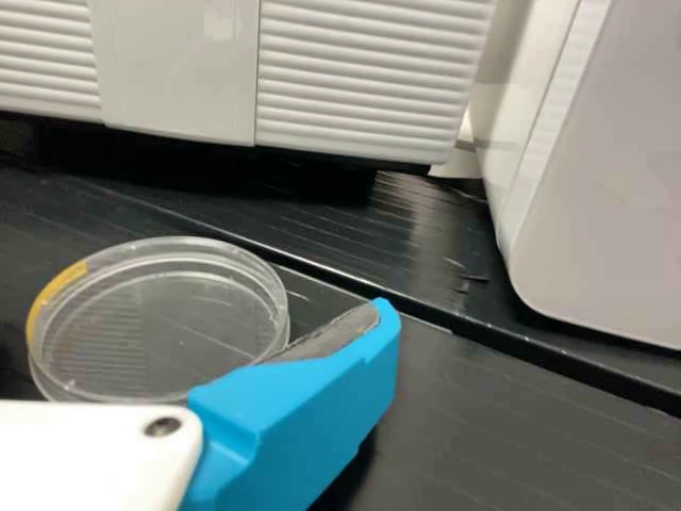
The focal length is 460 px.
real distance pixel <549, 341> to pixel <394, 167>	14.5 centimetres.
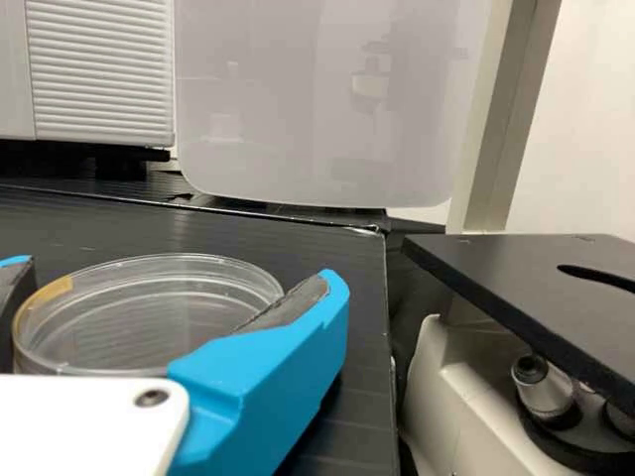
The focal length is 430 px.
real distance pixel <58, 107> to pixel <16, 91>	3.6 centimetres.
